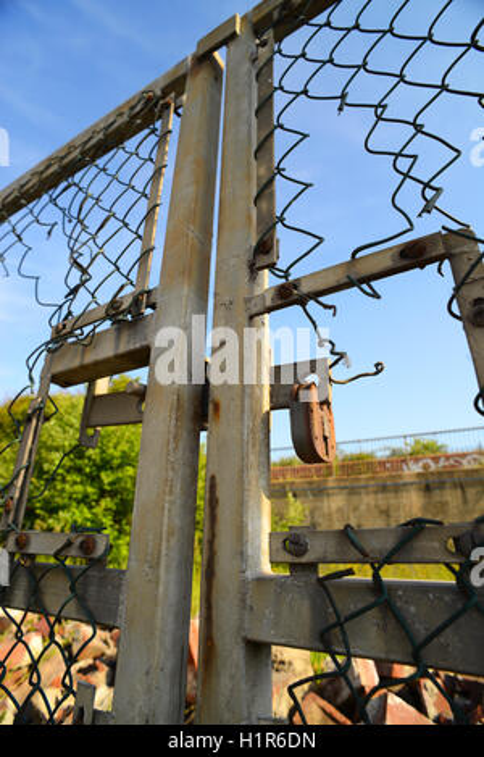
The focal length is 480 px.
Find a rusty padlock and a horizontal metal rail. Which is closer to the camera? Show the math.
Rusty padlock: pixel (312, 425), depth ≈ 50.6 cm
Horizontal metal rail: pixel (373, 546), depth ≈ 42.8 cm
Depths: 42.8 < 50.6
Closer to the camera: horizontal metal rail
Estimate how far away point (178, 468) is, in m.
0.57
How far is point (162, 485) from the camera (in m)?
0.56
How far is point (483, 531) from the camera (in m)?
0.39
